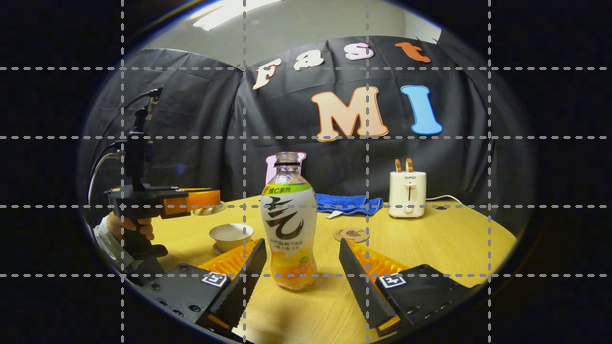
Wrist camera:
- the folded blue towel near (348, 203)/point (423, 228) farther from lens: The folded blue towel near (348, 203).
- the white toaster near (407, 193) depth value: 403 mm.
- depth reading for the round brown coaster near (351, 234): 361 mm.
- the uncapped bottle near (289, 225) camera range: 141 mm.
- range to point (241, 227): 263 mm.
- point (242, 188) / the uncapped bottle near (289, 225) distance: 948 mm.
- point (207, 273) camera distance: 63 mm.
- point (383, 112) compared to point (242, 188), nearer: Point (383, 112).
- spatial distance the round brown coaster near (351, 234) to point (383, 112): 644 mm.
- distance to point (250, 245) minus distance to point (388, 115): -493 mm.
